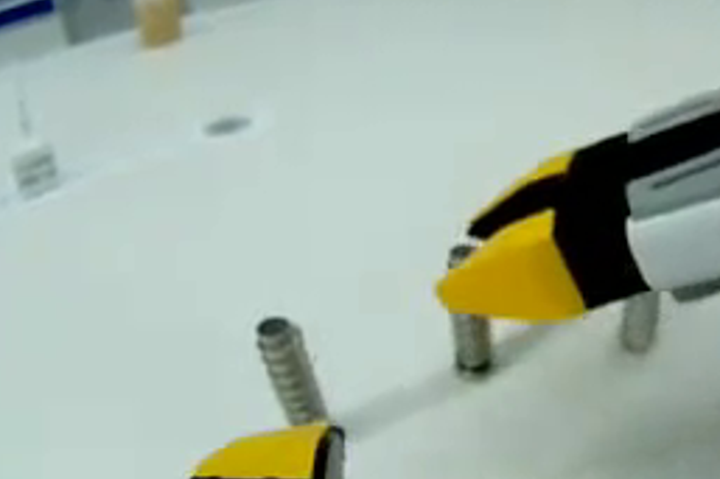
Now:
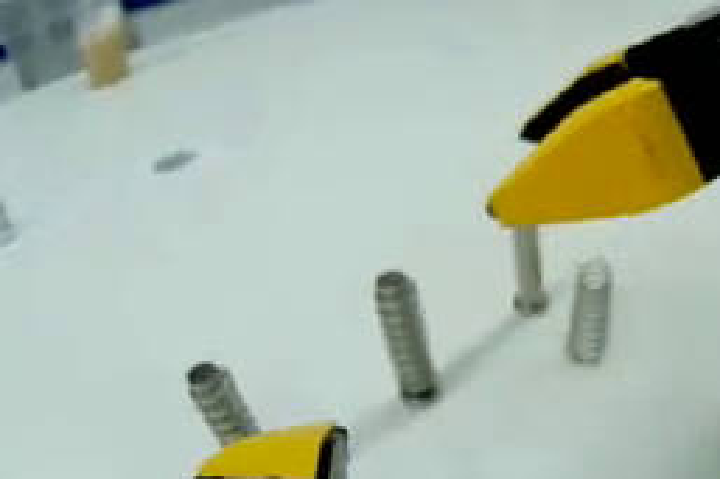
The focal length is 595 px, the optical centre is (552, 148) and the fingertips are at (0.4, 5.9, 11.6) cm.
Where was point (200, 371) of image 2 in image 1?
[270, 324]
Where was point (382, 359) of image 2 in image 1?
[443, 328]
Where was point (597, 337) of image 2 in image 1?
[649, 328]
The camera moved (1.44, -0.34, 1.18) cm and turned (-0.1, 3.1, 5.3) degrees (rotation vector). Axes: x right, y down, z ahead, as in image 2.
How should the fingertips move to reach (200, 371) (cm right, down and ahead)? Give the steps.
Same point in image 1: (270, 324)
Lens distortion: too large to triangulate
Estimated depth ≈ 15.0 cm
Right of the camera ≈ -10.8 cm
Down from the camera ≈ 6.8 cm
Offset = (right, down, depth) − fingertips = (-10.8, 6.8, 15.0) − (0.4, 5.9, 11.6) = (-11.2, 0.9, 3.4) cm
Between the fingers? no
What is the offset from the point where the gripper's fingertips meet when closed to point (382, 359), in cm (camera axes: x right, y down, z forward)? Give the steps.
Same point in image 1: (443, 328)
Lens distortion: too large to triangulate
Estimated depth ≈ 23.4 cm
Right of the camera ≈ -7.2 cm
Down from the camera ≈ 9.0 cm
Offset = (right, down, depth) − fingertips = (-7.2, 9.0, 23.4) − (0.4, 5.9, 11.6) = (-7.6, 3.1, 11.8) cm
Between the fingers? no
